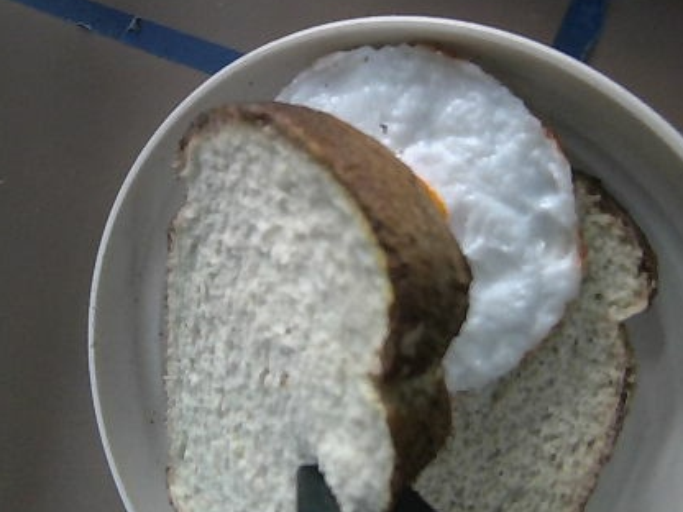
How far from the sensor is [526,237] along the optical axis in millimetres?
181

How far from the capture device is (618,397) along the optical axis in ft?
0.601

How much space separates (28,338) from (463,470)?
0.184 meters

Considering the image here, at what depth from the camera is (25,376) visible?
0.302m

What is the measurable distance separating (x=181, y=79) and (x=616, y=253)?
5.74 inches

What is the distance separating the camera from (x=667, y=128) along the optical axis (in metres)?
0.161

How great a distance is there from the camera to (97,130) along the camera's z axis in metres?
0.266

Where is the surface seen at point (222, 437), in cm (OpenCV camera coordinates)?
(-2.7, 4.2, 17.5)

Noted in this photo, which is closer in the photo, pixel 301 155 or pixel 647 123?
pixel 301 155

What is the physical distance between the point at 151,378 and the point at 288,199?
13.2 centimetres

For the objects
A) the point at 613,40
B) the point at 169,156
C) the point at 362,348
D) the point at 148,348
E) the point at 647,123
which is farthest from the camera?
the point at 148,348

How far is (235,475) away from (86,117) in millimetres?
153

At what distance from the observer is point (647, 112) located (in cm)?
16.2

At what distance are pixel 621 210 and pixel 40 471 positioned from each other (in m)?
0.246

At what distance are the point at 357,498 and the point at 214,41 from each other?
15.8cm

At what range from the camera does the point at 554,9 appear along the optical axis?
194mm

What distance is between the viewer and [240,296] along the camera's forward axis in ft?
0.524

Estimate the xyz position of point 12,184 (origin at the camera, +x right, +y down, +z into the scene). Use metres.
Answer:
(-0.127, -0.028, 0.289)

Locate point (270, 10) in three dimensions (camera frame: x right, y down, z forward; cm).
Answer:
(-2.2, -7.4, 22.9)

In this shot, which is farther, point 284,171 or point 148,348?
point 148,348

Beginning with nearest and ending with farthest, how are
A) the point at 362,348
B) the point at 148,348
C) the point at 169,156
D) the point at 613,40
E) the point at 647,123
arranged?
the point at 362,348, the point at 647,123, the point at 613,40, the point at 169,156, the point at 148,348

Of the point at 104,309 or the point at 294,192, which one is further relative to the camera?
the point at 104,309

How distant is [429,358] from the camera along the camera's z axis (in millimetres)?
132
